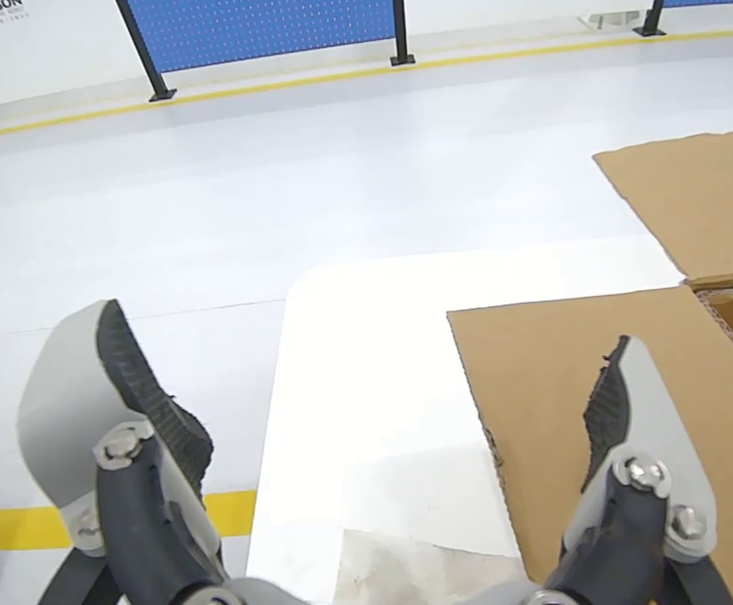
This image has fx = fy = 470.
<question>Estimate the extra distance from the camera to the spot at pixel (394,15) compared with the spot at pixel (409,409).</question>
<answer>2.2 m</answer>
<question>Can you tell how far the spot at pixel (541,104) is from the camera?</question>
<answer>2.2 m</answer>
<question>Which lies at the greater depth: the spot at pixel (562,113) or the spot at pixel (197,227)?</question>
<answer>the spot at pixel (562,113)</answer>
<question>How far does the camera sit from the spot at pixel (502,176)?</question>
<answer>1.8 m</answer>
